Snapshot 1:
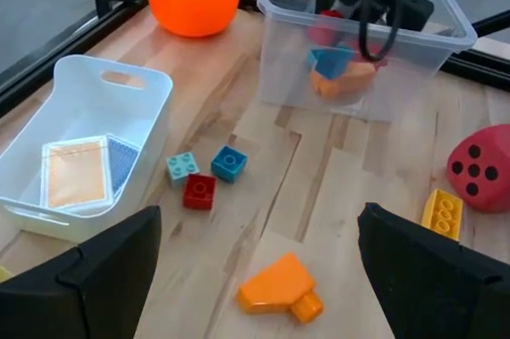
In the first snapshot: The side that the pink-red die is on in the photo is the right.
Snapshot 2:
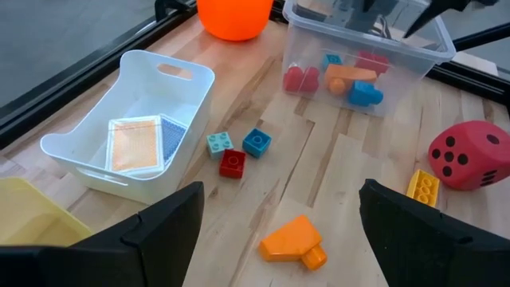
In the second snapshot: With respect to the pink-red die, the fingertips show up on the left side of the frame.
